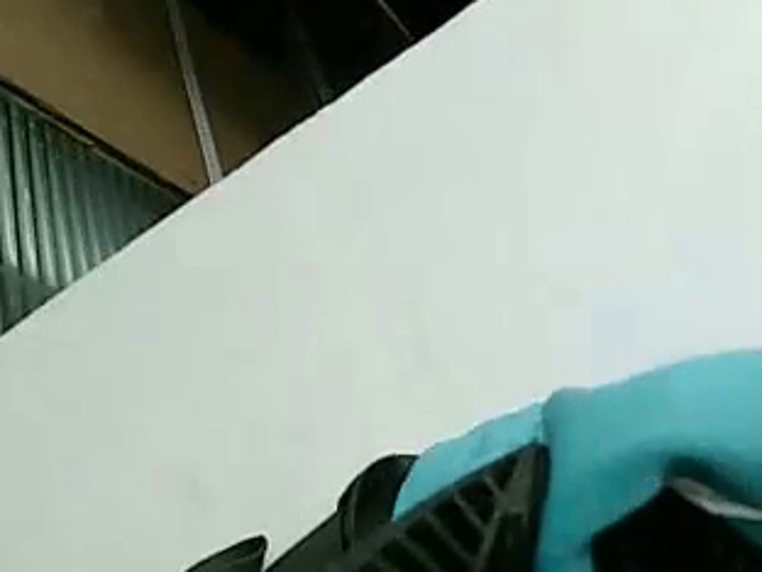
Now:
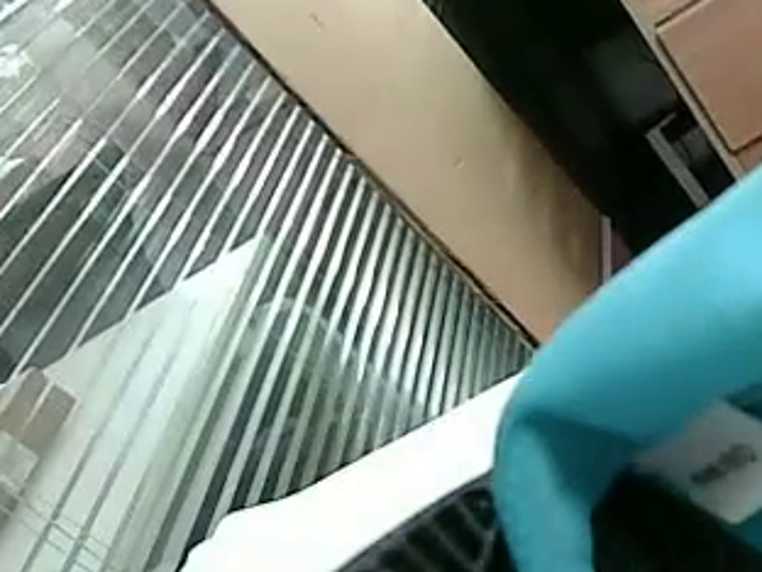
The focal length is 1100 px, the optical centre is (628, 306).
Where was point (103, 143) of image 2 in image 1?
out of view
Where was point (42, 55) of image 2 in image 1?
out of view
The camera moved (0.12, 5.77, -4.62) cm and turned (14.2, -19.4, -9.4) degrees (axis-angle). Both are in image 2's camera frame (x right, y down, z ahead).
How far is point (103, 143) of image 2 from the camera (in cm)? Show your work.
Match in image 1: out of view, so can't triangulate
Depth ≈ 108.5 cm
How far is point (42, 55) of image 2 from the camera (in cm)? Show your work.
Match in image 1: out of view, so can't triangulate
Depth ≈ 106.0 cm
